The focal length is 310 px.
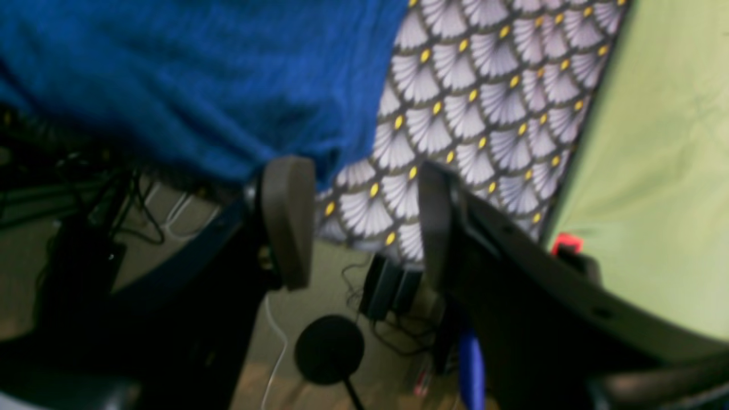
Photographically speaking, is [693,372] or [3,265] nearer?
[693,372]

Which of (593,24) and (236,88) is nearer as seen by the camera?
(236,88)

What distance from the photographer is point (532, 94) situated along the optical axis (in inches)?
7.91

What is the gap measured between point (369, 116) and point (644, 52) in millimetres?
228

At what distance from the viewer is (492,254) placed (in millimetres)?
75

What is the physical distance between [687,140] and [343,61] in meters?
0.316

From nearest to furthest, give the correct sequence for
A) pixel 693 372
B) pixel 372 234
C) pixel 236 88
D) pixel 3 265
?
pixel 693 372, pixel 236 88, pixel 372 234, pixel 3 265

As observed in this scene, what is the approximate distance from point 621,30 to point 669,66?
0.208ft

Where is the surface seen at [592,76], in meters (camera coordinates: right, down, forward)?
(0.158, -0.090, 0.215)

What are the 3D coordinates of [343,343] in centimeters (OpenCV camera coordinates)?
(-6.6, 43.2, 97.9)

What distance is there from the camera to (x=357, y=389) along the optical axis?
1.013 meters

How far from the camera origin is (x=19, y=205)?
427mm

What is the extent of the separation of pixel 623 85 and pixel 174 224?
893 mm

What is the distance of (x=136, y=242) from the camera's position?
30.26 inches

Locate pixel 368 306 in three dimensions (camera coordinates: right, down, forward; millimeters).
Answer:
(11, 319, 989)

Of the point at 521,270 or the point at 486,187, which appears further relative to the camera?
the point at 486,187

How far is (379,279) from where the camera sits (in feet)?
3.253

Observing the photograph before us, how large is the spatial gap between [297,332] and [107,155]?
88.8 cm

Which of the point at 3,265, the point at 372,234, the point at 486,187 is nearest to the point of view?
the point at 372,234

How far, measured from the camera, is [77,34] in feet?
0.381

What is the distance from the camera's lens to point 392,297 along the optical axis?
1019 millimetres

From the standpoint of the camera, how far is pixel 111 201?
73.2cm

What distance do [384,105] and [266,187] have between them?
0.109 meters
